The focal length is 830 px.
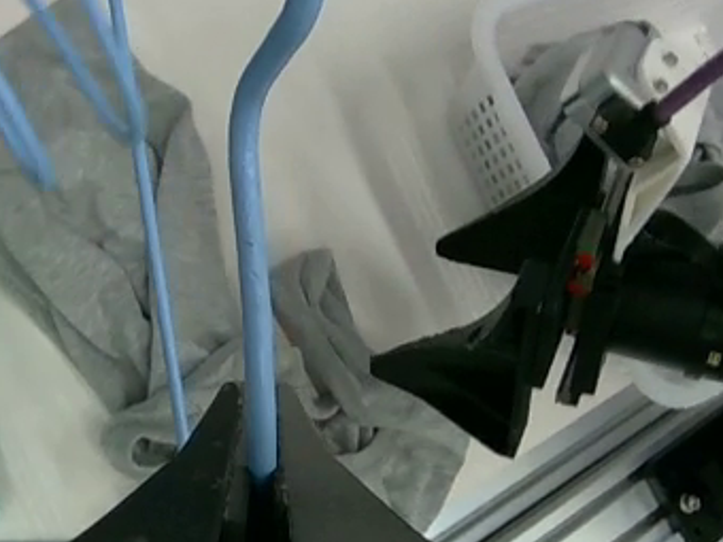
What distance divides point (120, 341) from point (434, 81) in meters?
0.295

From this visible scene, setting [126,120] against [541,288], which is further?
[126,120]

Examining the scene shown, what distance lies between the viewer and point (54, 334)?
1.455ft

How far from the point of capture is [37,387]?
43.5 cm

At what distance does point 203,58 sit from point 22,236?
0.590 feet

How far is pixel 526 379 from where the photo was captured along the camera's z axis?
1.107 feet

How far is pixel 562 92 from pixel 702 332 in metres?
0.202

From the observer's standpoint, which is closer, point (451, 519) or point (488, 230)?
point (488, 230)

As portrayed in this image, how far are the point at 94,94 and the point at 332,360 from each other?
0.202 meters

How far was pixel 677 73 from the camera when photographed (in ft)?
1.070

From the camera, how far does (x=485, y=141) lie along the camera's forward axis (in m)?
0.540

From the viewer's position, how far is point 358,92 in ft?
1.864

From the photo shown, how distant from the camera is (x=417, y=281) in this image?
553 mm

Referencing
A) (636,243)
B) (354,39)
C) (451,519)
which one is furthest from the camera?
(354,39)

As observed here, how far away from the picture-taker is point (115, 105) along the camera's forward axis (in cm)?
47.5

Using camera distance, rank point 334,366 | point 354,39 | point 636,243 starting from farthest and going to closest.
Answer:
point 354,39, point 334,366, point 636,243

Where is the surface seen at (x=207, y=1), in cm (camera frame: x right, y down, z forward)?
(-10.1, -17.6, 53.6)

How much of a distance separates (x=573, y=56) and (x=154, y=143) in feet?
0.851

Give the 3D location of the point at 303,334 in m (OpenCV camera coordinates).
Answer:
(-0.035, 0.037, 0.485)

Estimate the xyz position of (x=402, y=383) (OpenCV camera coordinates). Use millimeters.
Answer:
(19, 54, 400)

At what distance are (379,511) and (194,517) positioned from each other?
20mm

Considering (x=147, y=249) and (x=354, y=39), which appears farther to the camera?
(x=354, y=39)

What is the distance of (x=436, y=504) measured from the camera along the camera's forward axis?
1.666ft
